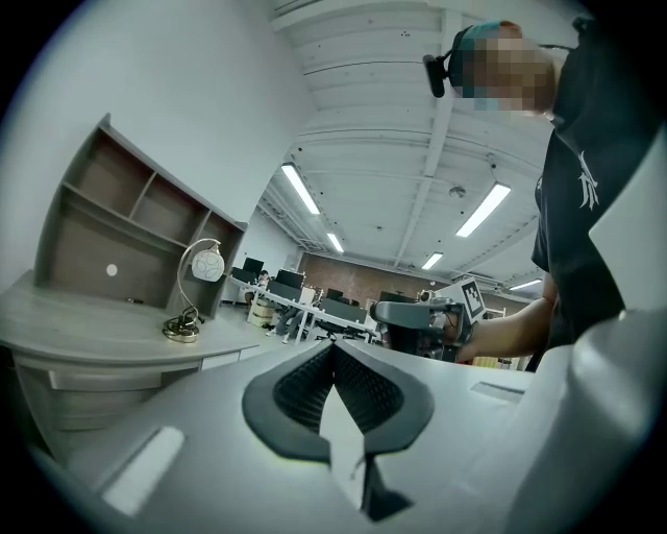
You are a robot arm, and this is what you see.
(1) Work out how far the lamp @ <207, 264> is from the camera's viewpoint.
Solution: 51.8 cm
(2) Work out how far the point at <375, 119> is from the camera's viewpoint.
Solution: 133.0 cm
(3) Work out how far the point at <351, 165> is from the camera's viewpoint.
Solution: 210.9 cm
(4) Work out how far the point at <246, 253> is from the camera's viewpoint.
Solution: 388.2 cm
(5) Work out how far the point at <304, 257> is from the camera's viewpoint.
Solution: 571.2 cm
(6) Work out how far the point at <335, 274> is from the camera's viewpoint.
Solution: 530.6 cm
